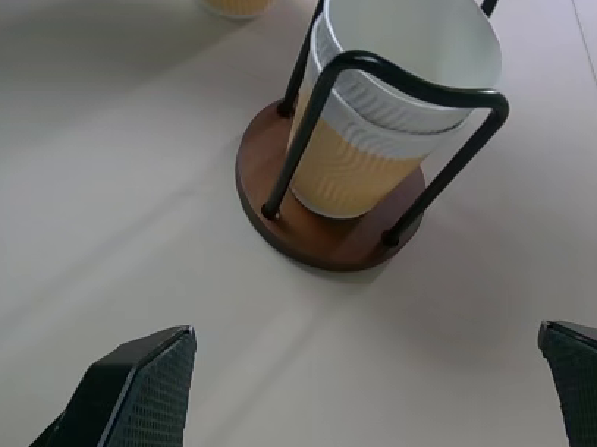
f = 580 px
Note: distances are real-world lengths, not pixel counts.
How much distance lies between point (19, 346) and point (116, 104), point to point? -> 130mm.
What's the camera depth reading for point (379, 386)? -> 277mm.
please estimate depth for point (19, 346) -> 241mm.
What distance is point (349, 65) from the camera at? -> 200mm.
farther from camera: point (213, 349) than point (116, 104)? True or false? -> False.
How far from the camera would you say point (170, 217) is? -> 282mm.
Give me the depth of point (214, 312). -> 267mm.
